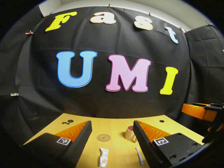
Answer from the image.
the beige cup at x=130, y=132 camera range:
0.395 m
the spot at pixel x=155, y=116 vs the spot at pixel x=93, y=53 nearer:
the spot at pixel x=93, y=53
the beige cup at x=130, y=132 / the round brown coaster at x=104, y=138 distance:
0.174 m
